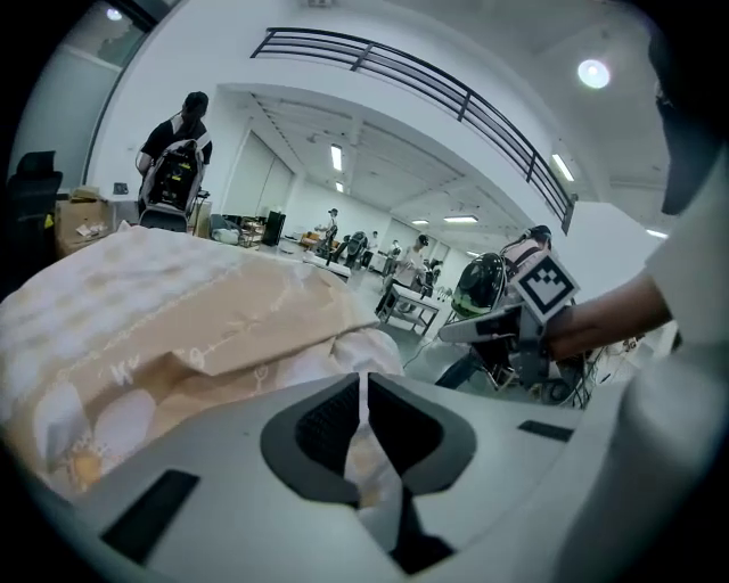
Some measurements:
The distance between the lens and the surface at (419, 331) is 2.70 m.
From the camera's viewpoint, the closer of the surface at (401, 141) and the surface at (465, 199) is the surface at (401, 141).
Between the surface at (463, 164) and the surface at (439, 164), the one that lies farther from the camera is the surface at (439, 164).
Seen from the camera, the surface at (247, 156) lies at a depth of 2.62 m.
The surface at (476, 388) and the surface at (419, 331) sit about 1.23 m from each other.
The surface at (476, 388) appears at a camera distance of 1.63 m.
